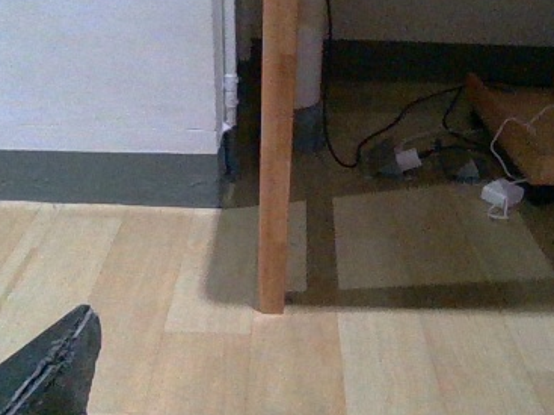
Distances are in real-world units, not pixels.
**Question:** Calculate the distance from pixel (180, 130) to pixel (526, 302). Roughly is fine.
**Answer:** I get 583 mm.

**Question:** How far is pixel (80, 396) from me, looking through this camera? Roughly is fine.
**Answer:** The camera is 93 mm from pixel (80, 396).

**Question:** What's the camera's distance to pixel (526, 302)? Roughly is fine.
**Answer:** Its depth is about 915 mm.

